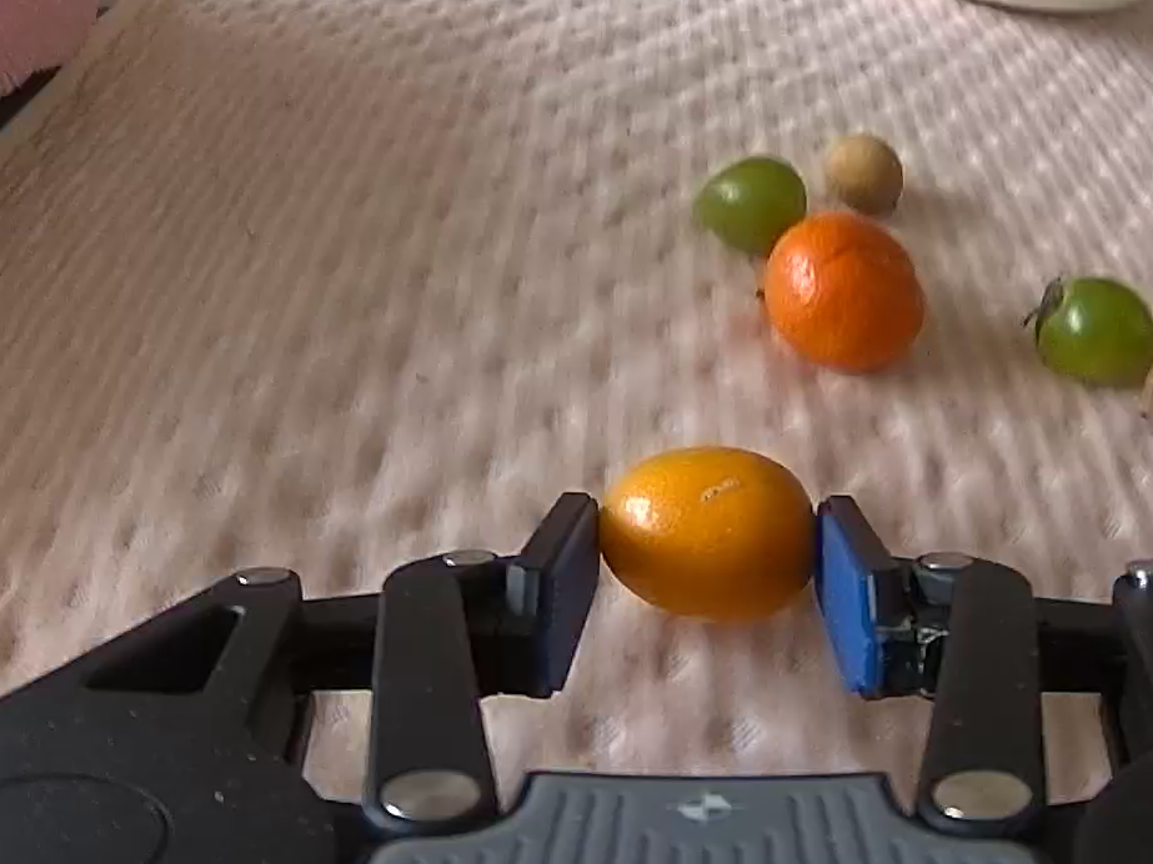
Prompt: Please estimate how far the quilted pink cover at pixel (339, 269) lies from the orange at pixel (846, 302). Measure in centimeters. Number only.
Response: 13.4

Prompt: In the real world, how wide is the orange at pixel (846, 302), in centimeters? Number only.
Response: 4.0

